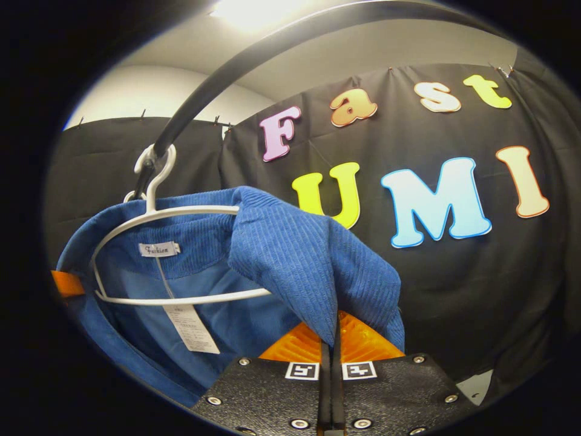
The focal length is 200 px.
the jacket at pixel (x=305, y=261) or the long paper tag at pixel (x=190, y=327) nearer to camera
It's the jacket.

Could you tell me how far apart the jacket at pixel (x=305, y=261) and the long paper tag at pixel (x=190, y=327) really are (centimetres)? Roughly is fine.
It comes to 17 cm.

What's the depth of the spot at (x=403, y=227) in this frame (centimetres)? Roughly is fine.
Approximately 56 cm.

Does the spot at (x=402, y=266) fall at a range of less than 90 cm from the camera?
yes

